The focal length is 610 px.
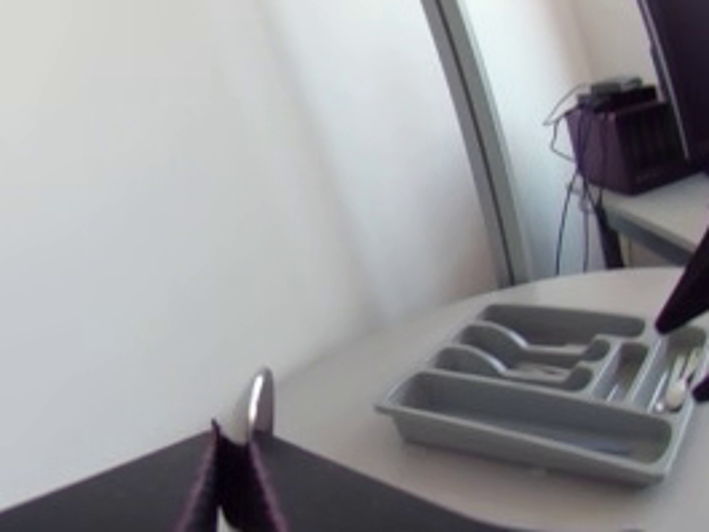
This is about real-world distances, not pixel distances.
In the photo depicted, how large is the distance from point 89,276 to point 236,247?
0.248m

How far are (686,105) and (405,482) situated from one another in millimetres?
962

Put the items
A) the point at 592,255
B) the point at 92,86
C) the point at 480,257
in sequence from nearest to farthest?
the point at 92,86 < the point at 480,257 < the point at 592,255

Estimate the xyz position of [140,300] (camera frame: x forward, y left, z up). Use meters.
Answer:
(0.810, 0.298, -0.049)

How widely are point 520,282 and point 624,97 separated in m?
0.602

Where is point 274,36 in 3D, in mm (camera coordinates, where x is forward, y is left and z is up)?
(996, 127, 400)

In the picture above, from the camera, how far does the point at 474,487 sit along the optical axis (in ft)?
1.969

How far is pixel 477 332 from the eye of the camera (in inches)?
32.92

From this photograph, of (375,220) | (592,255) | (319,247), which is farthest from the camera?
(592,255)

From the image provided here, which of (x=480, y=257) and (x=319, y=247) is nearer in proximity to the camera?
(x=319, y=247)

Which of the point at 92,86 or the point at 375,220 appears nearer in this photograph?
the point at 92,86

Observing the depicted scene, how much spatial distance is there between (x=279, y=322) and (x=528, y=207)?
90.5 centimetres

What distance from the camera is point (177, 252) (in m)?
0.857

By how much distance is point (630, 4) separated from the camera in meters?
1.874

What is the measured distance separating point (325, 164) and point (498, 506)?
27.10 inches

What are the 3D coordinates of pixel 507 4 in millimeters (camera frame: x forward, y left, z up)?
(1658, -482, 769)

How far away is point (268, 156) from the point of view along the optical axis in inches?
38.65

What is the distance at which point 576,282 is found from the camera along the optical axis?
100.6 centimetres

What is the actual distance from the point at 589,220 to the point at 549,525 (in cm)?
114.7

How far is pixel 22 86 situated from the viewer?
683mm

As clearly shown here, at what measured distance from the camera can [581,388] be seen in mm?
675

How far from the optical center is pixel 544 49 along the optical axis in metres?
1.806
